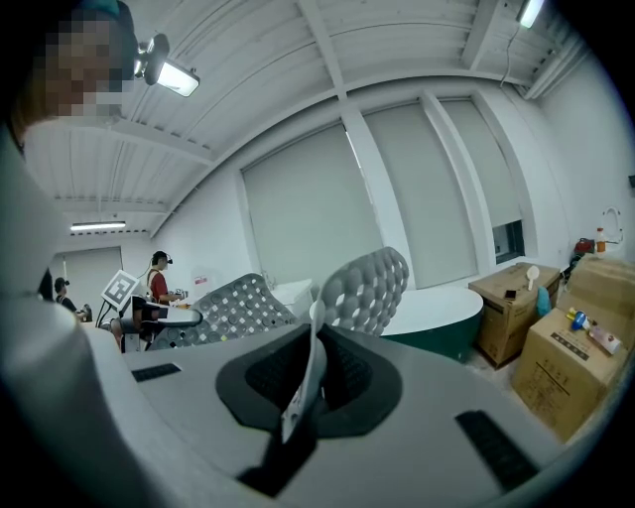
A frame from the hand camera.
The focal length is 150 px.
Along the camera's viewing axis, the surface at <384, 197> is 1.30 m out.
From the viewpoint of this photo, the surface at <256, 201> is 1.91 m away.
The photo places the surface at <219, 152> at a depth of 1.67 m.
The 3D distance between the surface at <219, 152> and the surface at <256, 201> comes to 0.95 m.
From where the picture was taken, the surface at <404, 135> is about 1.26 m away.
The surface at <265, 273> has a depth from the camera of 1.71 m.
